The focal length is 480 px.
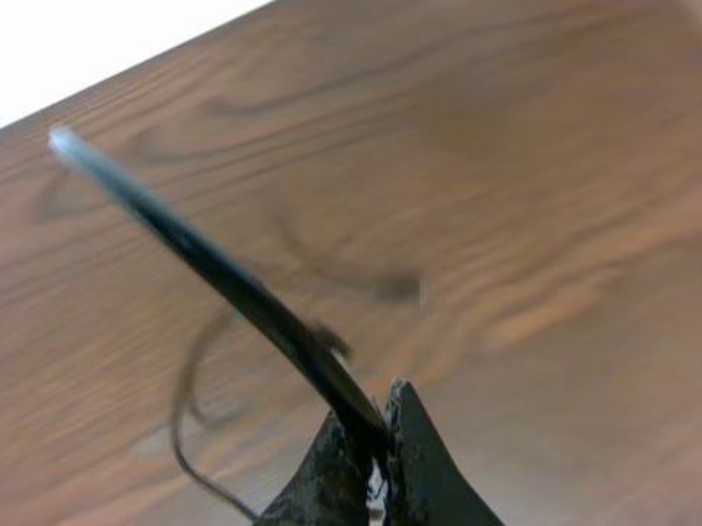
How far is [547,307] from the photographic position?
0.348m

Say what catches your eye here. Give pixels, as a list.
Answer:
- blurred dark cord (177, 418)

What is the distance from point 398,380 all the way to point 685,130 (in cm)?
29.7

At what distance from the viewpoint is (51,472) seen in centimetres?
36.8

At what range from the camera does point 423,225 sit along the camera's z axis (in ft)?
1.213

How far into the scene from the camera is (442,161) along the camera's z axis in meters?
0.378

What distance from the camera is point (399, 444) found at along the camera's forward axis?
0.224 ft

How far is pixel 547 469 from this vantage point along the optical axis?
0.327 meters

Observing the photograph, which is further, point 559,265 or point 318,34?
point 318,34

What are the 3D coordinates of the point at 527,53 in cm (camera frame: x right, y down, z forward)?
(14.7, -17.4, 38.6)

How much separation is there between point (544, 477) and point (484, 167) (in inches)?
9.17

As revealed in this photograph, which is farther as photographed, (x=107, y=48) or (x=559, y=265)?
(x=107, y=48)

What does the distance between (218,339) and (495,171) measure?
0.253 m

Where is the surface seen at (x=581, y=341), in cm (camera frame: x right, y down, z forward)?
(16.9, 5.7, 34.1)

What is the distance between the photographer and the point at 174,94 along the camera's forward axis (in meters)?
0.416

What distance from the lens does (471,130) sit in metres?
0.379

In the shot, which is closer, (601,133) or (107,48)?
(601,133)

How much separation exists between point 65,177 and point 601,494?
0.489 meters
